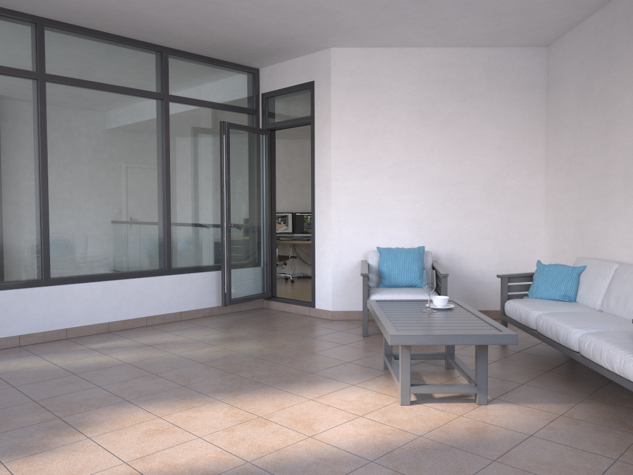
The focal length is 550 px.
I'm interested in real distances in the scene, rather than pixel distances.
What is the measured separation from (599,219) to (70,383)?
4406 mm

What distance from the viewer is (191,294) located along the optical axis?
236 inches

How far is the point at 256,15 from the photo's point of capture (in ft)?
15.9

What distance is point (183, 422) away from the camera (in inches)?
119

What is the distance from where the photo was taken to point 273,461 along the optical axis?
2.53m

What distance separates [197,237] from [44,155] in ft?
5.85

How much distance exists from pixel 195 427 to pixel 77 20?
3896mm

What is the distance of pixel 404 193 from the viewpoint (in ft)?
19.2

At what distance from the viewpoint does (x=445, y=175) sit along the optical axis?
5.85 metres

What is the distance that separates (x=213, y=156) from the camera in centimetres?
623

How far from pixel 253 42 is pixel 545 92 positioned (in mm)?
3122

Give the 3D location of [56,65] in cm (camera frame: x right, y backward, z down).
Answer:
(-237, -499, -156)

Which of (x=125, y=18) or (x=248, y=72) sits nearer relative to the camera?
(x=125, y=18)

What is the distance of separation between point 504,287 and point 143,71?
13.5 feet

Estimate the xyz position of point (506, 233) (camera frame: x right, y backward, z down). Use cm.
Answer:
(204, -588, -4)

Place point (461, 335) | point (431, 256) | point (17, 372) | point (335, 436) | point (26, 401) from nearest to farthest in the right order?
point (335, 436), point (461, 335), point (26, 401), point (17, 372), point (431, 256)

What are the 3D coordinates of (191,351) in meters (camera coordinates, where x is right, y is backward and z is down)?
(-1.04, -4.58, 0.95)

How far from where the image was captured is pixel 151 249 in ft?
18.7

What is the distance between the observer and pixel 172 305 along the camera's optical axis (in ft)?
19.1

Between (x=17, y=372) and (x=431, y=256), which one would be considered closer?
(x=17, y=372)

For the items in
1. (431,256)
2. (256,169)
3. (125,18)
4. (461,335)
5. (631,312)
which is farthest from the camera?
(256,169)

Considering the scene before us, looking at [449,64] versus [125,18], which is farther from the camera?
[449,64]

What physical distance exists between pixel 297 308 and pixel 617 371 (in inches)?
149
